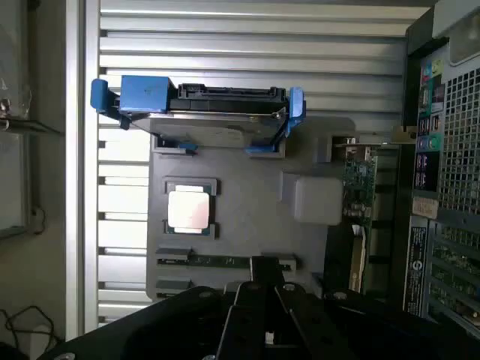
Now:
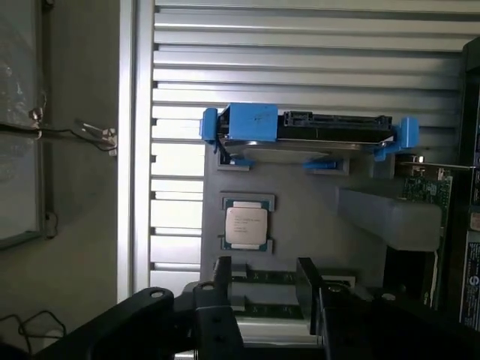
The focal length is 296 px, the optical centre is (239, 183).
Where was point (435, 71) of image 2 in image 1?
[379, 56]
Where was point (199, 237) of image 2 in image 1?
[146, 222]
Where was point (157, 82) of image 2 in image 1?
[104, 69]
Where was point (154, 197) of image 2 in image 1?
[102, 182]
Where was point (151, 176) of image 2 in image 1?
[99, 162]
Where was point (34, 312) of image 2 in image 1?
[22, 307]
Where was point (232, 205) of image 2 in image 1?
[174, 189]
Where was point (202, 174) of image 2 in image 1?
[148, 159]
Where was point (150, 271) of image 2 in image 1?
[98, 255]
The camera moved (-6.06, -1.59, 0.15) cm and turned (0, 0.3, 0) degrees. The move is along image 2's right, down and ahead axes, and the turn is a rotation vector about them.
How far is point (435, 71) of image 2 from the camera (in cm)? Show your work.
Match in image 1: (379, 56)
Lens distortion: small
Without the rotation = (379, 56) rotated by (0, -0.3, 0) degrees = (377, 56)
Disparity in x = 377 − 435 = -58 px
Pixels from centre = 377 − 239 = 138 px
Depth = (focal length × move right − pixels from centre × move ahead) / disparity = (296 × (-6.06) − 138 × 0.15) / (-58) = (-1793.76 − 20.7) / (-58) = -1814.46 / (-58) = 31.3 cm
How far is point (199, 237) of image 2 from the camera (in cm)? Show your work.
Match in image 1: (146, 222)
Lens distortion: small
Without the rotation = (146, 222) rotated by (0, -0.3, 0) degrees = (144, 222)
Disparity in x = 144 − 199 = -55 px
Pixels from centre = 144 − 239 = -95 px
Depth = (focal length × move right − pixels from centre × move ahead) / disparity = (296 × (-6.06) − (-95) × 0.15) / (-55) = (-1793.76 − (-14.25)) / (-55) = -1779.51 / (-55) = 32.4 cm
